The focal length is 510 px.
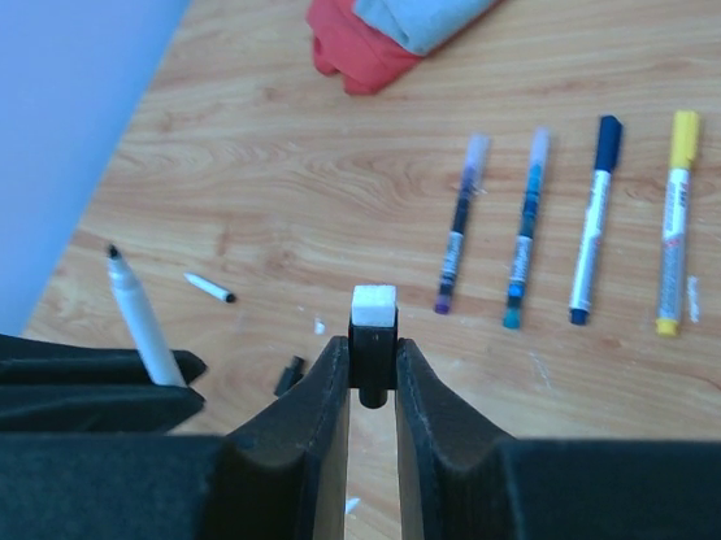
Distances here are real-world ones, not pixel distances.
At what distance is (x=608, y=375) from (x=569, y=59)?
23.7cm

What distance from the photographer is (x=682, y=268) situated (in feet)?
0.881

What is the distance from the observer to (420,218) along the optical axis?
387mm

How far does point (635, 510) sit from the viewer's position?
30mm

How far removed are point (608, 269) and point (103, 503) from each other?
1.020ft

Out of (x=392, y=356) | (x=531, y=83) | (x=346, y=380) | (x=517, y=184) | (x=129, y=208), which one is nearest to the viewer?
(x=346, y=380)

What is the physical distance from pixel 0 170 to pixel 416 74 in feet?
1.856

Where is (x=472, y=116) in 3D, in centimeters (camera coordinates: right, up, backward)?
(8.9, 12.2, -40.0)

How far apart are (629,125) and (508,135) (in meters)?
0.082

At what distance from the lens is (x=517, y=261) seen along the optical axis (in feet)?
1.042

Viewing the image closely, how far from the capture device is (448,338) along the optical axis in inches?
13.18

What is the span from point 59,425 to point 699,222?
0.325 metres

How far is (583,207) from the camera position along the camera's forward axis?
319 millimetres

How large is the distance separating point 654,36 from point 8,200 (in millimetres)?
753

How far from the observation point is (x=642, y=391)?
26.1 cm

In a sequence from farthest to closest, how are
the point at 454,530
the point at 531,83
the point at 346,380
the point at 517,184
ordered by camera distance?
the point at 531,83
the point at 517,184
the point at 346,380
the point at 454,530

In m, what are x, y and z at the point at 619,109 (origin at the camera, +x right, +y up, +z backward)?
(0.173, 0.107, -0.333)

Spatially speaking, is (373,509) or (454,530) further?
(373,509)

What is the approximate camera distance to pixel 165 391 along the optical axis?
0.623 feet

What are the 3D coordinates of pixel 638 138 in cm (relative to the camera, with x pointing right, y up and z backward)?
(17.8, 8.4, -31.7)

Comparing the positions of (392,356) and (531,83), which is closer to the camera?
(392,356)

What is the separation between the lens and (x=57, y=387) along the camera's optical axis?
182mm
